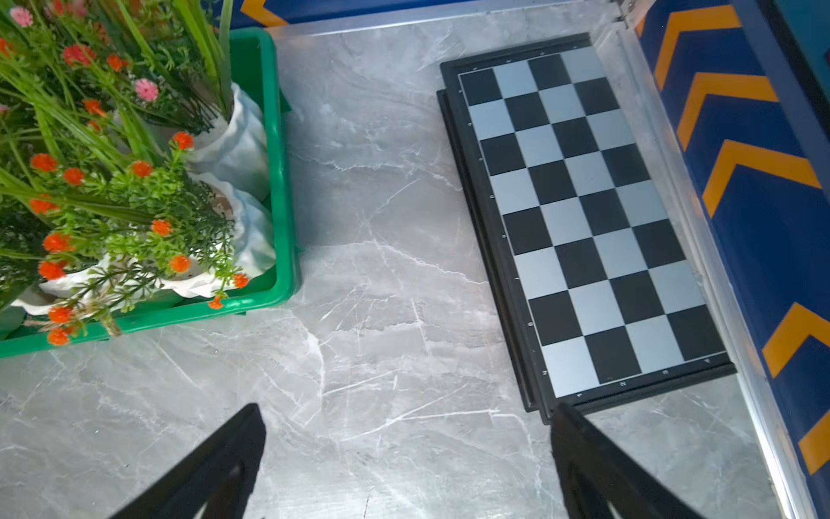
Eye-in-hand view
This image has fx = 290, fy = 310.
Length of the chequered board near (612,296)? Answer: That's around 29.3 cm.
